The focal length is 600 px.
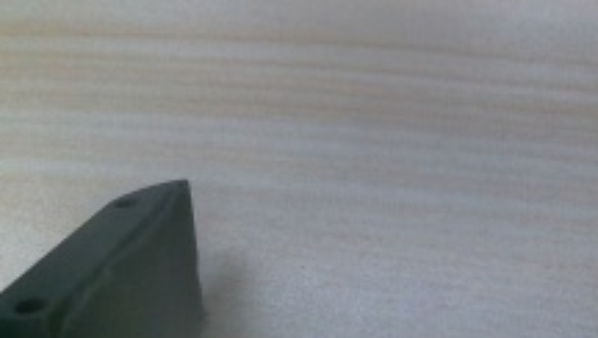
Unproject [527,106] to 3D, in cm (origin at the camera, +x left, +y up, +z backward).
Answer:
(-4.6, 1.3, -11.7)

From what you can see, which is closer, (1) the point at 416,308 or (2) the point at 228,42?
(1) the point at 416,308

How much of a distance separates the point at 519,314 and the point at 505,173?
2.7cm

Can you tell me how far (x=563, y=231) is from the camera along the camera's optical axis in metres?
0.104

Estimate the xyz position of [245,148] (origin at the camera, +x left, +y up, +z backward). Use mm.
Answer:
(10, 4, -121)

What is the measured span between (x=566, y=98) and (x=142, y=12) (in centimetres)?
9.4

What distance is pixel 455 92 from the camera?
121mm

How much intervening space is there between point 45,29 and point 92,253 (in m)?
0.087

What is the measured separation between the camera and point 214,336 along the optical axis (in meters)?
0.104

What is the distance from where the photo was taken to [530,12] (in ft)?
0.420

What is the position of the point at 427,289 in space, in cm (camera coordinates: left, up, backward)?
(-2.2, -2.1, -10.2)

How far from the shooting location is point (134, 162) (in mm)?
122

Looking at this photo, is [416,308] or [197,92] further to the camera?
[197,92]

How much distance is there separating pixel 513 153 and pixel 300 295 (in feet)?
0.159

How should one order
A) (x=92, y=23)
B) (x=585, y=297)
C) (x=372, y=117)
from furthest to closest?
(x=92, y=23), (x=372, y=117), (x=585, y=297)

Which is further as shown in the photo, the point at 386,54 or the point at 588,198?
the point at 386,54

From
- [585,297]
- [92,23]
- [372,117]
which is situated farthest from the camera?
[92,23]

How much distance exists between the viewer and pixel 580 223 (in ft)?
0.340

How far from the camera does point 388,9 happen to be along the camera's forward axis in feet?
0.438

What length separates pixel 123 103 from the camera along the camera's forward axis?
0.425ft

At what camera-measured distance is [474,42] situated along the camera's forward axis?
0.126m

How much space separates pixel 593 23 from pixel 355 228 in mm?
71

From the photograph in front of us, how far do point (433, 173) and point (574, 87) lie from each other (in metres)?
0.036
